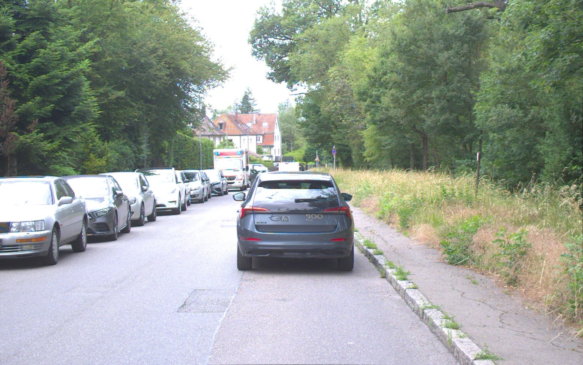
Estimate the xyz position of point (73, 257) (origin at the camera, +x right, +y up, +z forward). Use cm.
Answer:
(-382, -137, 1840)

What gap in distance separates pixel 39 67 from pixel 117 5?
49.9 feet

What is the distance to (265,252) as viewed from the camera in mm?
14156

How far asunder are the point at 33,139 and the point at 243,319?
19739 mm

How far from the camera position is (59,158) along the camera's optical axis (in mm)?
33449

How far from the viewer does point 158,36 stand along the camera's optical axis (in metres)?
46.7

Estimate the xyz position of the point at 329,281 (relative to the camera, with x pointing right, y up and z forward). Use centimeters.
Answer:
(55, -139, 1417)

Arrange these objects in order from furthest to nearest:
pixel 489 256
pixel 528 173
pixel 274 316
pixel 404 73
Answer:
pixel 404 73
pixel 528 173
pixel 489 256
pixel 274 316

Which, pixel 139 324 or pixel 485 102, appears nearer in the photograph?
pixel 139 324

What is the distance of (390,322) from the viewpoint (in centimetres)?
1051

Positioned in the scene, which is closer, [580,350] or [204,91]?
[580,350]

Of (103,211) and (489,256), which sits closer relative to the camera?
(489,256)

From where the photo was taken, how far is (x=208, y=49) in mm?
49330

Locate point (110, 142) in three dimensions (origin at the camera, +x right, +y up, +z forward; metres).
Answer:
(-7.31, 1.45, 42.54)

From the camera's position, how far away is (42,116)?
3015 centimetres

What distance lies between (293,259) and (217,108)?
143 feet

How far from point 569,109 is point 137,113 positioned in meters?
23.7

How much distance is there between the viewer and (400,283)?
13.6m

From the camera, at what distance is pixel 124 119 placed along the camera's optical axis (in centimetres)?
4554

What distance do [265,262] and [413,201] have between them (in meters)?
12.7

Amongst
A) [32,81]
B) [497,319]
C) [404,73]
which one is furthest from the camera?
[404,73]

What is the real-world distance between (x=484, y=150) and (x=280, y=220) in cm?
2958

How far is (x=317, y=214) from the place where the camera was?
14.1 m
